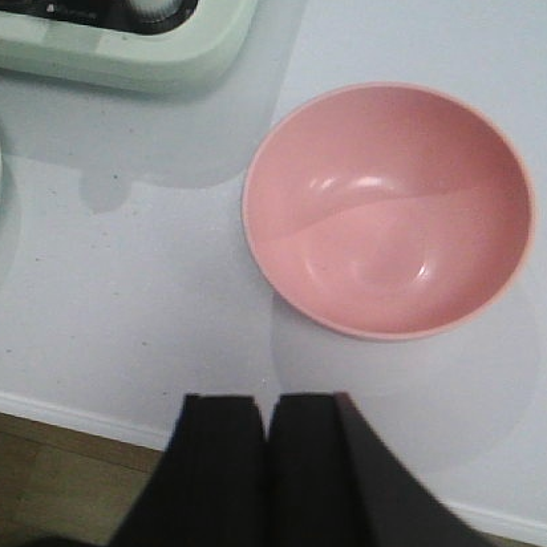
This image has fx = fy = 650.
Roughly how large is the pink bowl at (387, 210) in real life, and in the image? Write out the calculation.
Physical size ≈ 13.6 cm
Opposite edges: (243, 211), (533, 211)
Apparent size = 533 - 243 = 290 px
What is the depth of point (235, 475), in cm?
8.6
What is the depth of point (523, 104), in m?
0.390
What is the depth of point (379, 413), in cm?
32.7
